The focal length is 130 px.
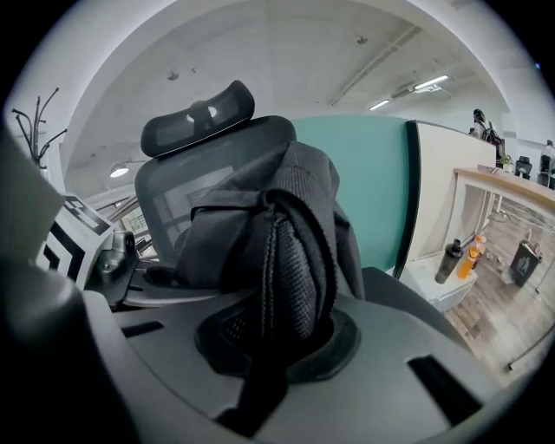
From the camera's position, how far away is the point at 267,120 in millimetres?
303

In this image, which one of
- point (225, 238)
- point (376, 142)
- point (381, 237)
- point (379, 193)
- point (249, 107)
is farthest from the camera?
point (381, 237)

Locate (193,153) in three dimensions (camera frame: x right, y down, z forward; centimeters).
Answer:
(-24.5, -18.6, 30.4)

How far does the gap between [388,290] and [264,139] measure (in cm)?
41.0

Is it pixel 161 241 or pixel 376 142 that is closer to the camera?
pixel 161 241

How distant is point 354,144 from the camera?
38.0 centimetres

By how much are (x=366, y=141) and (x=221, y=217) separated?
51.9cm

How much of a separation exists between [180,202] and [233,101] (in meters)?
0.311

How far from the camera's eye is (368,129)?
36.4 centimetres

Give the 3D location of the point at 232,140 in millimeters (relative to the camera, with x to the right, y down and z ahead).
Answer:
(-130, -213, 308)

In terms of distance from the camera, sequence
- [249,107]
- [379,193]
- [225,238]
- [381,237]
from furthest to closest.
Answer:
1. [381,237]
2. [379,193]
3. [249,107]
4. [225,238]

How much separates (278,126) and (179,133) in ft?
0.959

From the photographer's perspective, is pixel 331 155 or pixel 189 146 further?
pixel 331 155

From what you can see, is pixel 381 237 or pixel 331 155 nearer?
pixel 331 155

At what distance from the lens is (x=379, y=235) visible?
1.719 ft

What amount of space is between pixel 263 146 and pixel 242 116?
0.333ft

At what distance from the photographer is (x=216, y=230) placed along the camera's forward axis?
0.131 metres

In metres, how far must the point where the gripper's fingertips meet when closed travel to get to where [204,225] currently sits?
0.094

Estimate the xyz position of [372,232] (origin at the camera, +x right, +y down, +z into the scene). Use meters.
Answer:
(0.401, 0.059, 0.509)

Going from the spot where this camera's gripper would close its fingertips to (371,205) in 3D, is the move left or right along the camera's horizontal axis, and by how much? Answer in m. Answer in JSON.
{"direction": "right", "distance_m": 0.366}

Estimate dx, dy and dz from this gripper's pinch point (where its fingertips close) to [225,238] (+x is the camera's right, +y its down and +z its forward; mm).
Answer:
(-52, -33, 24)

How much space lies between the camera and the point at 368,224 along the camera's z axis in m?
0.490

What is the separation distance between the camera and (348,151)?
0.386 metres

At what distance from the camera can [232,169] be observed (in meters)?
0.316

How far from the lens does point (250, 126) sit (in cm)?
30.6

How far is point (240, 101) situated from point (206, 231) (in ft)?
1.145
